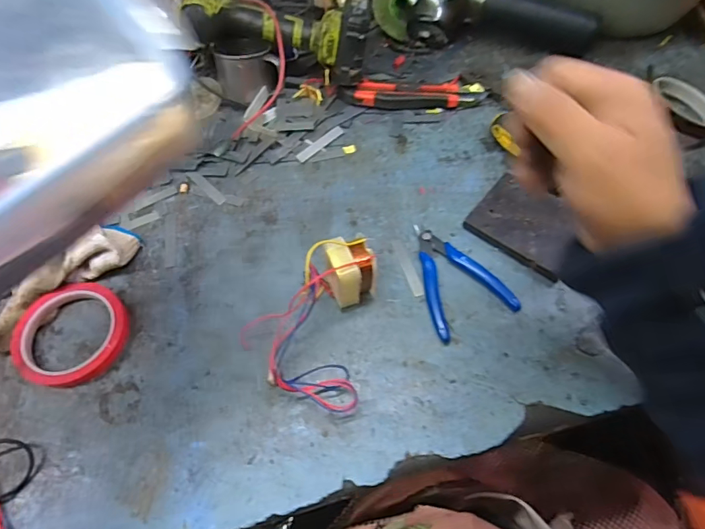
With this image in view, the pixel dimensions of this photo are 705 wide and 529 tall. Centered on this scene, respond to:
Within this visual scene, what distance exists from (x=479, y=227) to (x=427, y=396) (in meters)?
0.174

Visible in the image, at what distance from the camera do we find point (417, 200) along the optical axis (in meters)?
0.498

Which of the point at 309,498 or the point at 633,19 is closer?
the point at 309,498

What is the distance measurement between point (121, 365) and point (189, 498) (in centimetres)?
13.8

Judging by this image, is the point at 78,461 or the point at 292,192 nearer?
the point at 78,461

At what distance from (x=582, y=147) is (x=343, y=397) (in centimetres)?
26.4

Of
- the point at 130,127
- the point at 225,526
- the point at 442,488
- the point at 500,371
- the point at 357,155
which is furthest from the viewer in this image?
the point at 357,155

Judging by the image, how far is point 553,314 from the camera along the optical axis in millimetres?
426

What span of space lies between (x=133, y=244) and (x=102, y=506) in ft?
0.796

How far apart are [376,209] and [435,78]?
8.51 inches

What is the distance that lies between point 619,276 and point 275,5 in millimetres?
558

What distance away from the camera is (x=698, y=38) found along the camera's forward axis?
61.0 centimetres

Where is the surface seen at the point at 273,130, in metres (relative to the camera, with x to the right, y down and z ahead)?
(-0.093, -0.158, 0.546)

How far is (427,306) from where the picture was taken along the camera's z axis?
433 mm

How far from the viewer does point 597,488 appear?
1.934ft

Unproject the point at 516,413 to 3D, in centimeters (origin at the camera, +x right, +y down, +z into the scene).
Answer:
(13.4, 12.2, 37.9)

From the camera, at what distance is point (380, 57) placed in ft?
2.066

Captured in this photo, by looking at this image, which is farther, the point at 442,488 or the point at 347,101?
the point at 347,101

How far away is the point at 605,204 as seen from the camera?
0.857 ft

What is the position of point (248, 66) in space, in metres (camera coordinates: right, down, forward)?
(-0.121, -0.230, 0.539)

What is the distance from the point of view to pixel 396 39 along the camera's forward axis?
0.632 m

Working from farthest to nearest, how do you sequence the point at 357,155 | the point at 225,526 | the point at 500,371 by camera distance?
the point at 357,155, the point at 500,371, the point at 225,526

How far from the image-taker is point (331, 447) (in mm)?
376
